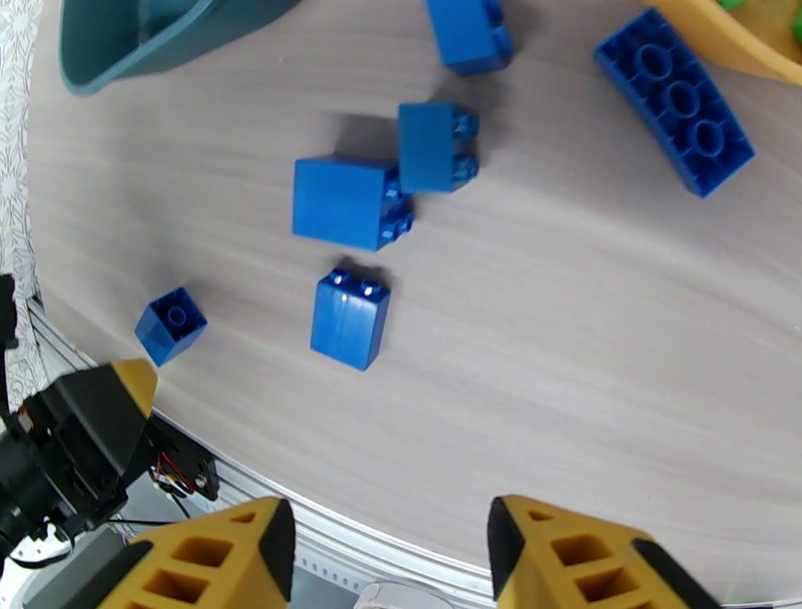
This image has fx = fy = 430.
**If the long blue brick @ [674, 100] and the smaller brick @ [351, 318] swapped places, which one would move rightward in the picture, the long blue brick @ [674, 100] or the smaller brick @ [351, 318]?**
the smaller brick

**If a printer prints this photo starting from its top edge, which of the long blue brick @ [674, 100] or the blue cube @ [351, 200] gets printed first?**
the long blue brick

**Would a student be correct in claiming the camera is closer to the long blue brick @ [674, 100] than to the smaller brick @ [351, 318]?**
yes

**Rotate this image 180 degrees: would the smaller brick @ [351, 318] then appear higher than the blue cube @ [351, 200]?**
yes

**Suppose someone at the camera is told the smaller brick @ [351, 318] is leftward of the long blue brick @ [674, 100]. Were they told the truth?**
yes

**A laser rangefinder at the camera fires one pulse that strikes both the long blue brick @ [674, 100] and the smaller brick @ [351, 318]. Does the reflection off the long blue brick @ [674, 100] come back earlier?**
yes

